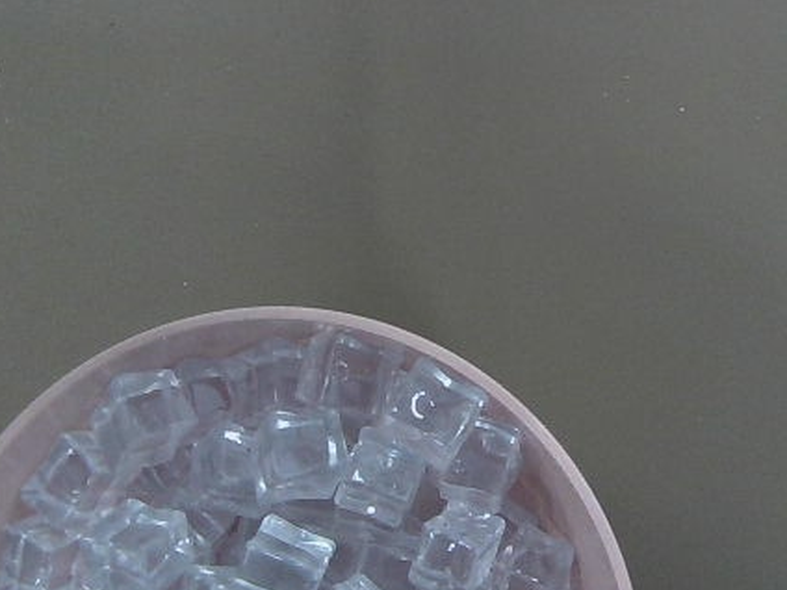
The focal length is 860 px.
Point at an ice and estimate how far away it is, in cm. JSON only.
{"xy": [299, 444], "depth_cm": 26.3}
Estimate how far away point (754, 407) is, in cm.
32.6
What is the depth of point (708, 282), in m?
0.331
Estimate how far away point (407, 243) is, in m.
0.336
